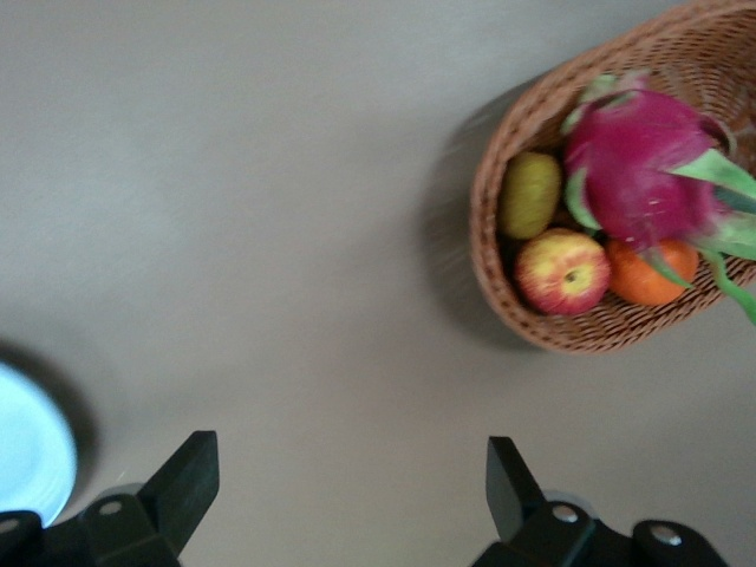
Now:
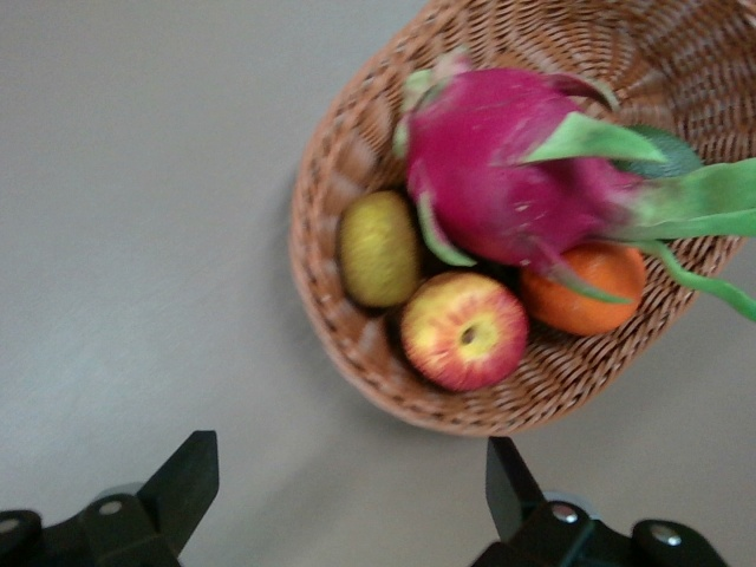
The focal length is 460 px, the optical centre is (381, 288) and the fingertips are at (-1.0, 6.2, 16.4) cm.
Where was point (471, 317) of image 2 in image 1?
[579, 264]
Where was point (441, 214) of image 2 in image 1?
[590, 187]
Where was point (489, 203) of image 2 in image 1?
[631, 192]
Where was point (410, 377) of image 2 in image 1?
[512, 292]
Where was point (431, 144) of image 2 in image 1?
[604, 136]
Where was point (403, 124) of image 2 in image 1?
[578, 111]
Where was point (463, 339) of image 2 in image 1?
[568, 278]
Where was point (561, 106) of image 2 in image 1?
[705, 142]
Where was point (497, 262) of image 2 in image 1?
[611, 233]
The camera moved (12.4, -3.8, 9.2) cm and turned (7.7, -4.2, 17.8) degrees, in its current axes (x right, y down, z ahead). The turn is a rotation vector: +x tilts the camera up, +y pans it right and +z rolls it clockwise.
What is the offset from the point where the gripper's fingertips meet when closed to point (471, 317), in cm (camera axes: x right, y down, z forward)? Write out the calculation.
Match in image 1: (579, 264)
Lens distortion: small
Without the rotation = (579, 264) rotated by (-7.7, 4.2, -17.8) degrees = (610, 259)
Parallax in x = 610 - 471 = 139 px
Pixels from centre = 610 - 381 = 229 px
Depth = (focal length * move right - pixels from centre * move ahead) / parallax = (460 * 12.4 - 229 * 9.2) / 139 = (5704 - 2106.8) / 139 = 3597.2 / 139 = 25.9 cm
Right of the camera = (x - centre x) * depth / focal length = (471 - 381) * 25.9 / 460 = 5.1 cm
Down from the camera = (y - centre y) * depth / focal length = (317 - 288) * 25.9 / 460 = 1.6 cm
From the fingertips = (right, down, depth) - fingertips = (5.1, 1.6, 25.9) - (-1.0, 6.2, 16.4) = (6.1, -4.6, 9.5) cm
Would closing now pinch that exact spot? no
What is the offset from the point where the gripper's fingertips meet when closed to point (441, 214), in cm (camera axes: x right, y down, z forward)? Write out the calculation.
Match in image 1: (590, 187)
Lens distortion: small
Without the rotation = (590, 187) rotated by (-7.7, 4.2, -17.8) degrees = (592, 183)
Parallax in x = 592 - 441 = 151 px
Pixels from centre = 592 - 381 = 211 px
Depth = (focal length * move right - pixels from centre * move ahead) / parallax = (460 * 12.4 - 211 * 9.2) / 151 = (5704 - 1941.2) / 151 = 3762.8 / 151 = 24.9 cm
Right of the camera = (x - centre x) * depth / focal length = (441 - 381) * 24.9 / 460 = 3.2 cm
Down from the camera = (y - centre y) * depth / focal length = (214 - 288) * 24.9 / 460 = -4.0 cm
From the fingertips = (right, down, depth) - fingertips = (3.2, -4.0, 24.9) - (-1.0, 6.2, 16.4) = (4.2, -10.2, 8.5) cm
Would closing now pinch that exact spot? no
